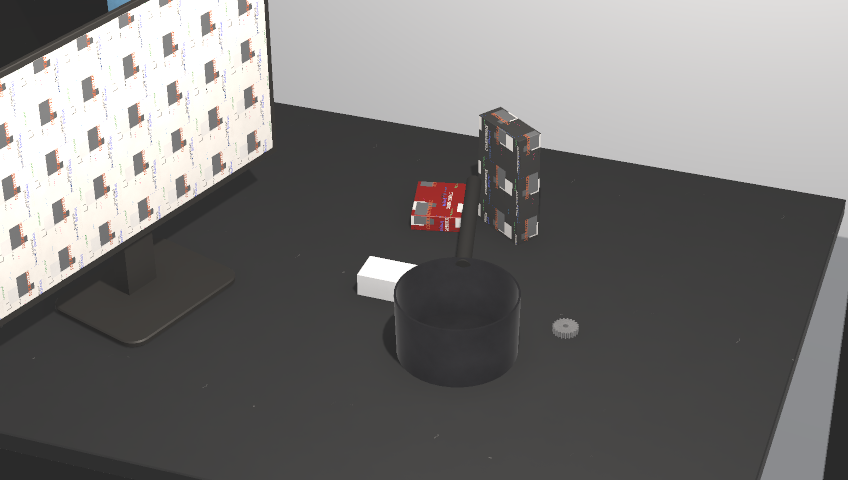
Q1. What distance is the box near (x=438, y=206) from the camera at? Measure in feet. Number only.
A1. 10

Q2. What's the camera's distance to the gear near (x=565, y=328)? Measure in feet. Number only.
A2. 9

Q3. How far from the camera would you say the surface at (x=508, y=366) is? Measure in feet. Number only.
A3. 9

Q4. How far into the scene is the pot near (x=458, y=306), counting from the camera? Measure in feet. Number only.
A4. 9

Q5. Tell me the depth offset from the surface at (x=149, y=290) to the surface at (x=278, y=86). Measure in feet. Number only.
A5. 2

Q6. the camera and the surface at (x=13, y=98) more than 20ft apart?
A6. No

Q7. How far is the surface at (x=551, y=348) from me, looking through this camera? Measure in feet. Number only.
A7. 9

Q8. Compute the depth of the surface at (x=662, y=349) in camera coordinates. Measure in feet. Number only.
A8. 9

